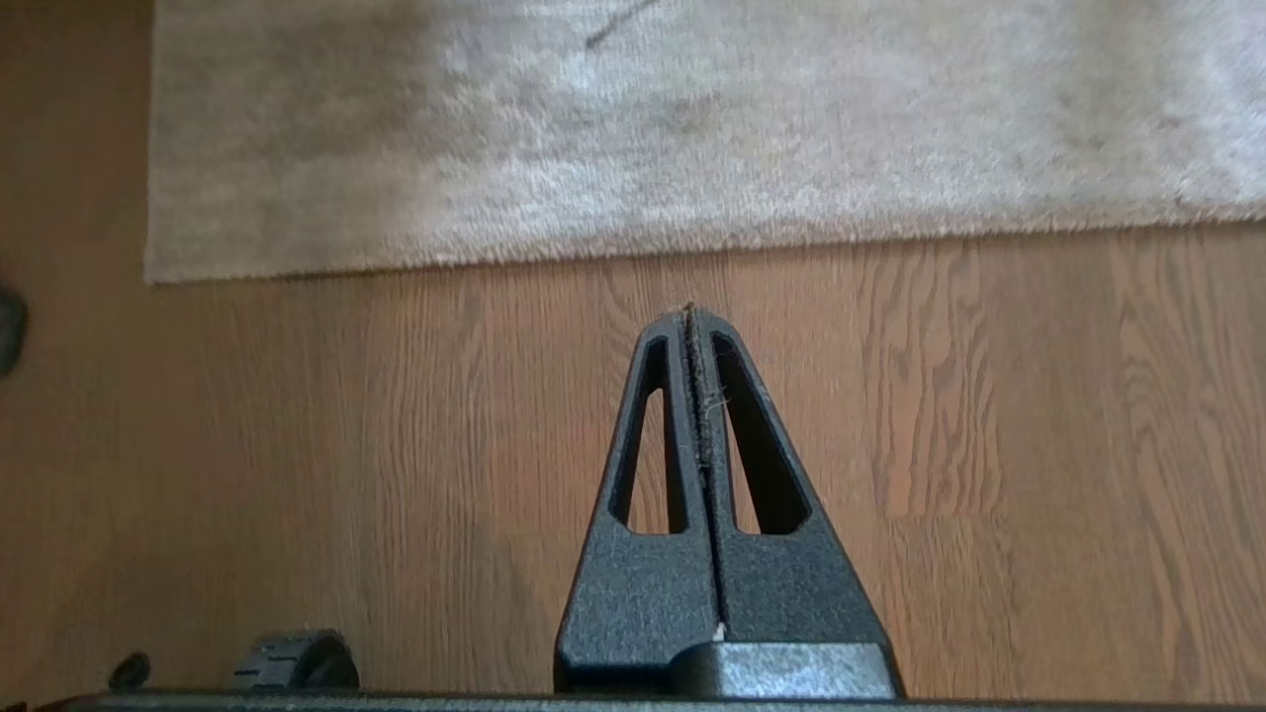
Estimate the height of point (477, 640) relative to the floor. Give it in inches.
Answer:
0
